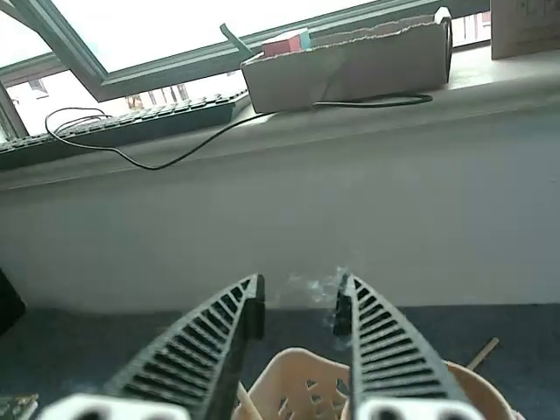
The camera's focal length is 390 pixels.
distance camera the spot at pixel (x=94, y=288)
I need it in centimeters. 62.8 centimeters
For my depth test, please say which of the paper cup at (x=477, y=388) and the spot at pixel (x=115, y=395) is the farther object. the paper cup at (x=477, y=388)
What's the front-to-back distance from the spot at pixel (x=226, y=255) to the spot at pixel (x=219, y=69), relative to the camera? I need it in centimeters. 26.1 centimeters
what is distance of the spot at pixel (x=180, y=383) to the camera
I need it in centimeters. 8.4 centimeters
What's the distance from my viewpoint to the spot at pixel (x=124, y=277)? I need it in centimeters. 59.7 centimeters
